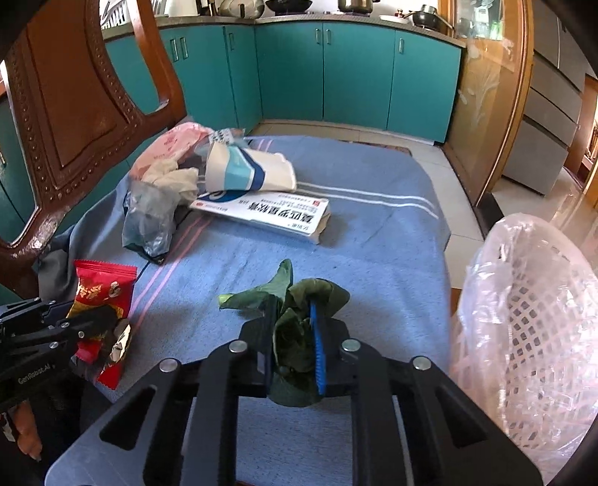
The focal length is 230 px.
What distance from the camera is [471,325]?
0.330 feet

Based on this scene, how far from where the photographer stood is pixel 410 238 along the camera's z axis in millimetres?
193

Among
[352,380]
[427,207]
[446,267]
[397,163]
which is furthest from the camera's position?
[397,163]

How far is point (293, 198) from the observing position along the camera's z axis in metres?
0.207

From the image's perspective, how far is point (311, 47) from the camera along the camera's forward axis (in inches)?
39.92

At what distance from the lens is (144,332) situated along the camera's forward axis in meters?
0.146

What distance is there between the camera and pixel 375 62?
3.288ft

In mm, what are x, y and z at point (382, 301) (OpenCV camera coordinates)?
(61, 42, 157)

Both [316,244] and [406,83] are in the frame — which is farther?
[406,83]

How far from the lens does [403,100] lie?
1.139m

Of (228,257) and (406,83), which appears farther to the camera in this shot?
(406,83)

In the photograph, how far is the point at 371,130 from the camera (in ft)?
4.494

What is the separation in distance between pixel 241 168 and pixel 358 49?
1373 millimetres

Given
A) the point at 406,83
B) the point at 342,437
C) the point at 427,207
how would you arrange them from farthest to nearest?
the point at 406,83
the point at 427,207
the point at 342,437

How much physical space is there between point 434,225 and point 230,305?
0.198 metres

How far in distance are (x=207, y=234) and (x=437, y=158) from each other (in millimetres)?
1467

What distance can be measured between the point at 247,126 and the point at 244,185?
4.261ft

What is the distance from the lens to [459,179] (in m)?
1.050

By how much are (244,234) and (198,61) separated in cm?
95.9

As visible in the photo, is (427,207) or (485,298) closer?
(485,298)

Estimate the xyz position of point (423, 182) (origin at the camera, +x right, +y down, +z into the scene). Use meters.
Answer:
(0.153, -0.075, 0.250)

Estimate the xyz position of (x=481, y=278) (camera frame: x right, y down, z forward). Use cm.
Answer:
(11.3, 2.2, 11.0)

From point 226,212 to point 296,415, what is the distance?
17.4 centimetres
